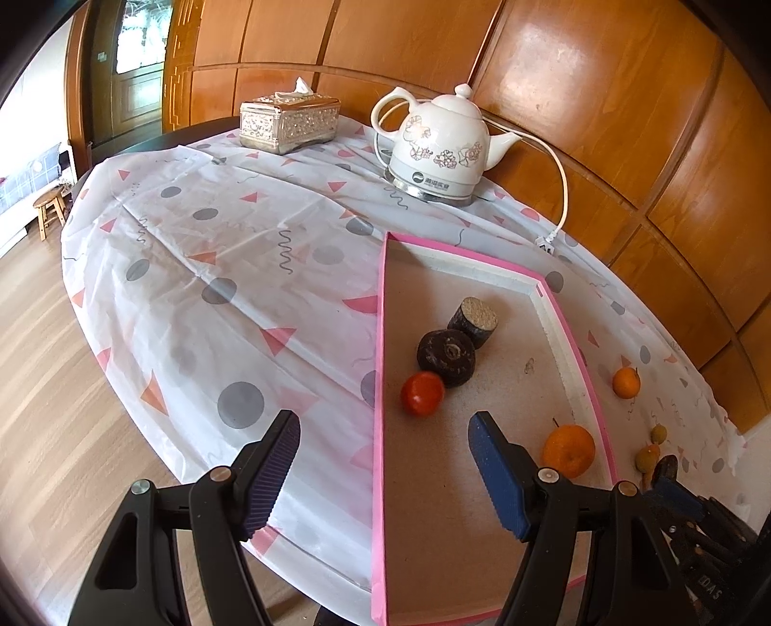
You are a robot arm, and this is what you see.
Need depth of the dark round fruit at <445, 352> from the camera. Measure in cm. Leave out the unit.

19.7

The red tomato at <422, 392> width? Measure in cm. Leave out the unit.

2.7

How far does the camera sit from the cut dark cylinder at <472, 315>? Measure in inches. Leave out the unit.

8.8

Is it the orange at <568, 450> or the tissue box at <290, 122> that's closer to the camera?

orange

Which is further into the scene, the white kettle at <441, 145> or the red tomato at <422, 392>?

white kettle

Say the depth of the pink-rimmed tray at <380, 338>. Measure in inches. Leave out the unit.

7.3

